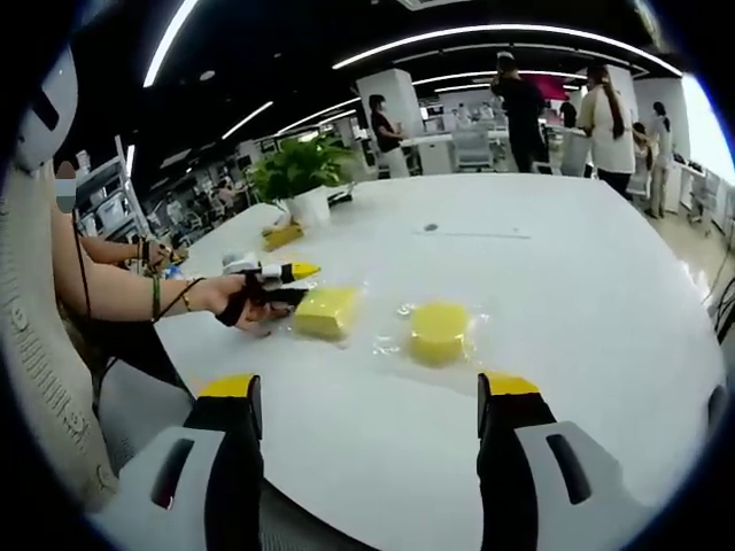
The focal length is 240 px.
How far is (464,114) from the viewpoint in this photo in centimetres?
440.2

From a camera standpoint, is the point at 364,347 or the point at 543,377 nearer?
the point at 543,377

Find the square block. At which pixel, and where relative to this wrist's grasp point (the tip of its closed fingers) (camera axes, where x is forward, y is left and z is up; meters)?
(324, 310), offset (0.230, 0.079, -0.003)

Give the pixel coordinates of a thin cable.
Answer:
(482, 237)

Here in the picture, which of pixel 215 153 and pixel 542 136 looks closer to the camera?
pixel 542 136

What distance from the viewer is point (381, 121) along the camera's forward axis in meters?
2.572

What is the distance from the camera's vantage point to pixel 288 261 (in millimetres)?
646

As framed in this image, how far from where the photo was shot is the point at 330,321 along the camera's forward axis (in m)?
0.349

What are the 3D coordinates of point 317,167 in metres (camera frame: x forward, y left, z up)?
(0.725, 0.168, 0.339)

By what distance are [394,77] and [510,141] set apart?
354.0 centimetres

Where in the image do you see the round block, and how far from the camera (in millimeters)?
[439, 331], 272 millimeters

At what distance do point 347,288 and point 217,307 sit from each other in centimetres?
21.5

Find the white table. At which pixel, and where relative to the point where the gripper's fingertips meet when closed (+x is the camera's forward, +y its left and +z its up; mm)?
[574, 299], offset (144, -304, 13)

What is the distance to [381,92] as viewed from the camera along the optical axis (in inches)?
169.25

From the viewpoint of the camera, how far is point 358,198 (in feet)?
3.326

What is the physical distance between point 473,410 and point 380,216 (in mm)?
632

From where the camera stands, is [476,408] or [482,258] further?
[482,258]

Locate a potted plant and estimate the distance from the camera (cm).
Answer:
(293, 172), 64.4 cm

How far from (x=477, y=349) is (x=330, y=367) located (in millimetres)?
196

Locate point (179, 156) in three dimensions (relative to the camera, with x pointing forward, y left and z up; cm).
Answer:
(402.6, 457.9, 277.7)

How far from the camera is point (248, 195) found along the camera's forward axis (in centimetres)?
467.5

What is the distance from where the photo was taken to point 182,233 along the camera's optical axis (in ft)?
14.120

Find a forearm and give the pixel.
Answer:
(126,293)
